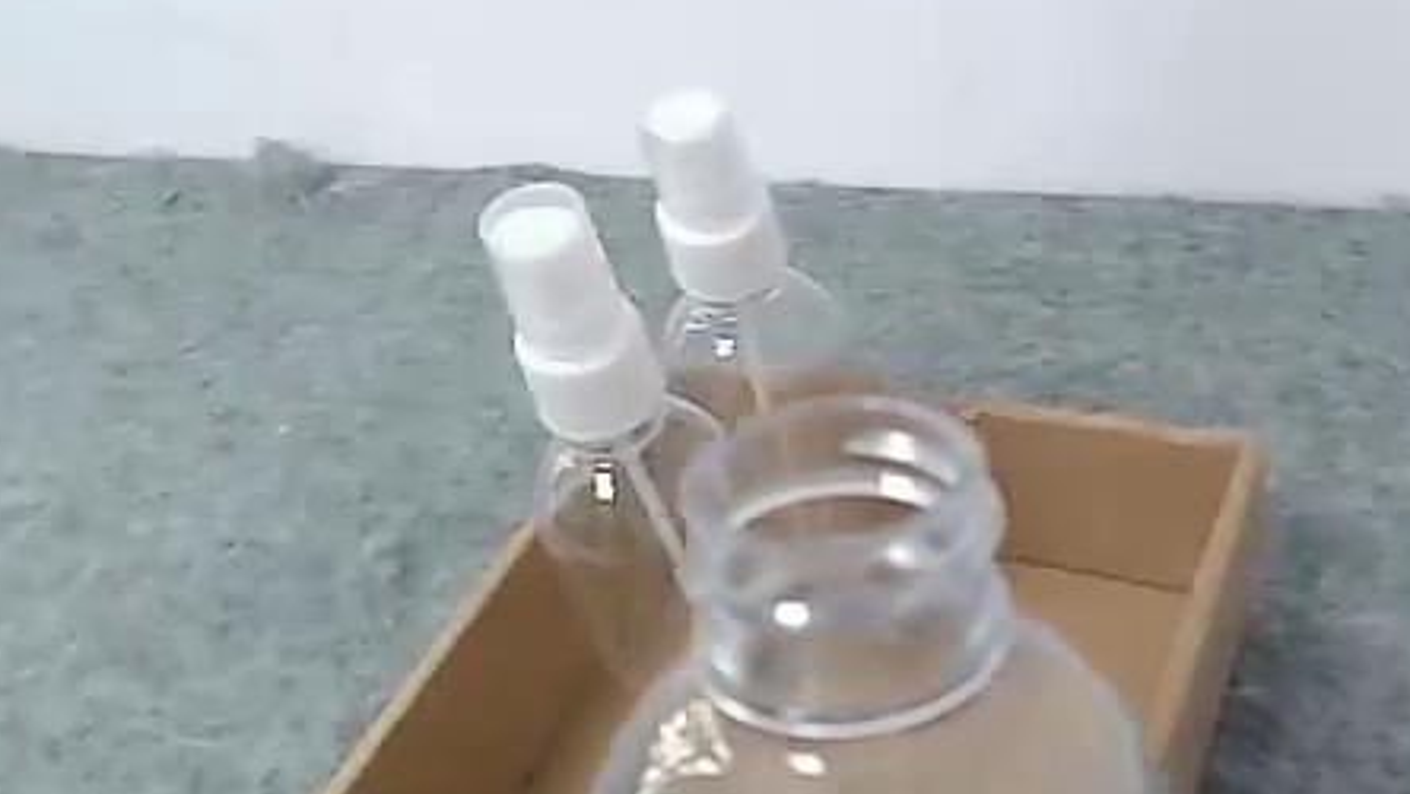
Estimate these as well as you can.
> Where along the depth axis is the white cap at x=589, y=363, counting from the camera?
24.2 cm.
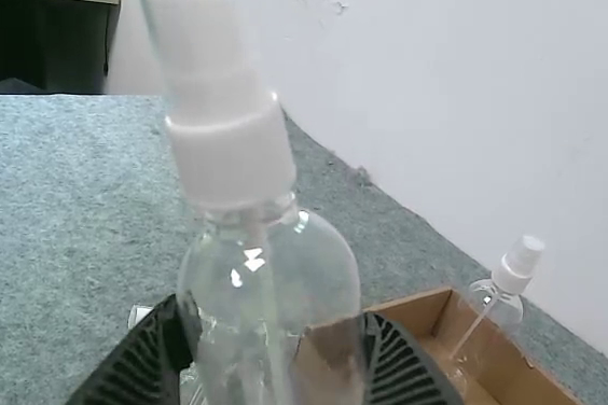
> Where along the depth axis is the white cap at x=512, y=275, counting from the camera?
32.2 cm.
